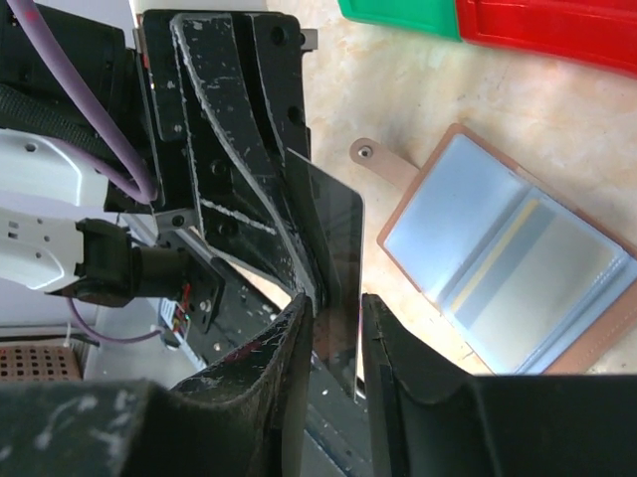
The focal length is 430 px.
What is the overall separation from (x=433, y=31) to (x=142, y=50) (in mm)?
183

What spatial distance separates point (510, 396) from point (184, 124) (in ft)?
0.586

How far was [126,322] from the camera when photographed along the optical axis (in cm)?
71.1

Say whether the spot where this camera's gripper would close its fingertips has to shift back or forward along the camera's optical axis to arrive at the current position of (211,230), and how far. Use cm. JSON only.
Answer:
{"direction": "forward", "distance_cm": 5.5}

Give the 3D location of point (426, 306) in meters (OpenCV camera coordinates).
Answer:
(0.075, 0.047, 0.292)

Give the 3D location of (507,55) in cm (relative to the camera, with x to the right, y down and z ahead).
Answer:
(12.0, -11.7, 26.4)

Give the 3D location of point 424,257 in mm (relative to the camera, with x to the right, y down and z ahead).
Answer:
(72, 13, 286)

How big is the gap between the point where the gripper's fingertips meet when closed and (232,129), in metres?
0.078

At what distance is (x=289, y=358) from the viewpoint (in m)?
0.094

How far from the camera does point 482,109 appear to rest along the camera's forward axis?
0.897 feet

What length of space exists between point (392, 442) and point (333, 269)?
0.268ft

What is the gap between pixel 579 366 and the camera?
0.691 ft

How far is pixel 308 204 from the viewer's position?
15.6 cm

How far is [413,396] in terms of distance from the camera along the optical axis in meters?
0.060

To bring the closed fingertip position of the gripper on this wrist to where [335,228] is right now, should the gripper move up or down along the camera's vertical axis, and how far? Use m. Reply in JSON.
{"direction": "up", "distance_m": 0.025}

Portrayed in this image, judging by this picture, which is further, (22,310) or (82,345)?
(82,345)

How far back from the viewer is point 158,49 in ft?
0.558

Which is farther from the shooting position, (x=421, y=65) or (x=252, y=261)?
(x=421, y=65)

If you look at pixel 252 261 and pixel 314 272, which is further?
pixel 252 261

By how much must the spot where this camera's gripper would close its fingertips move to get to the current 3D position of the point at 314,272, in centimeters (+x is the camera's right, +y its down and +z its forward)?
(-0.8, -0.9, 0.9)

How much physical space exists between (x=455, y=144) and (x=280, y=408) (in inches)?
9.45

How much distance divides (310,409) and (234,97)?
0.928 feet

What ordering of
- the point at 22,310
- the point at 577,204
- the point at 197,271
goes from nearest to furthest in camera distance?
the point at 577,204 → the point at 197,271 → the point at 22,310

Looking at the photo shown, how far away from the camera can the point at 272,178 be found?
0.168 meters

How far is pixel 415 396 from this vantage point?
6.1 centimetres

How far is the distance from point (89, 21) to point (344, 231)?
0.625 feet

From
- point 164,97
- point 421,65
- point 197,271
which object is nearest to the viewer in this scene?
point 164,97
